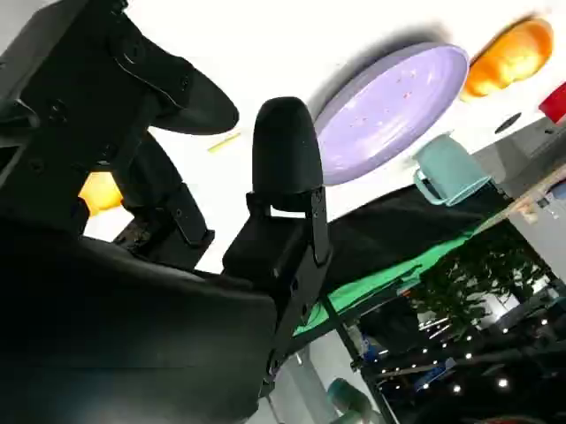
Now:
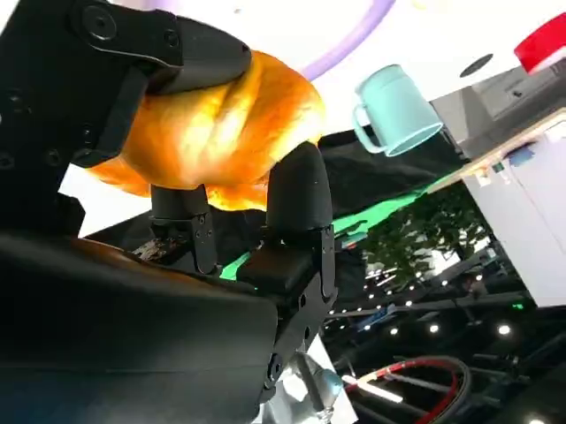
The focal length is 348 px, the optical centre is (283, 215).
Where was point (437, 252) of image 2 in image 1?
[491, 295]
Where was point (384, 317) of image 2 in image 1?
[443, 373]
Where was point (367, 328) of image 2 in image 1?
[425, 386]
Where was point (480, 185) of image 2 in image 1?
[527, 222]
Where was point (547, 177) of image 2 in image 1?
out of view
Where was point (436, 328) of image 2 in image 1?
[504, 383]
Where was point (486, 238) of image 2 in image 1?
[544, 277]
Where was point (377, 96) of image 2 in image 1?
[434, 161]
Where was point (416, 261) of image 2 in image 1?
[471, 307]
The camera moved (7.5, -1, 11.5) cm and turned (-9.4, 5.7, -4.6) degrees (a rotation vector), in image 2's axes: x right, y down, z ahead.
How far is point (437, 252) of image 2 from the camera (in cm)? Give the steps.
Match in image 1: (491, 295)
Lens distortion: small
With the camera's turn undone = (491, 295) rotated by (9.4, -5.7, 4.6) degrees = (438, 248)
Disparity in y = 248 − 252 = -4 px, too small to triangulate
Depth by eye ≈ 449.3 cm
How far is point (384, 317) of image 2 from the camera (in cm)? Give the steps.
Match in image 1: (443, 373)
Lens distortion: small
With the camera's turn undone = (443, 373) rotated by (9.4, -5.7, 4.6) degrees = (385, 314)
Disparity in y = 314 − 317 = -3 px, too small to triangulate
Depth by eye ≈ 531.3 cm
